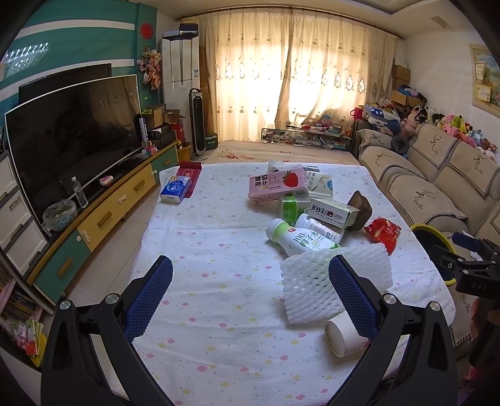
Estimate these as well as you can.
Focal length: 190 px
Operator: How far should the jaws open to grab the pink strawberry carton?
a. 92mm
b. 57mm
Robot: b.
Operator: which is nearer, the blue tissue pack or the brown box at (x=396, y=96)
a. the blue tissue pack
b. the brown box
Robot: a.
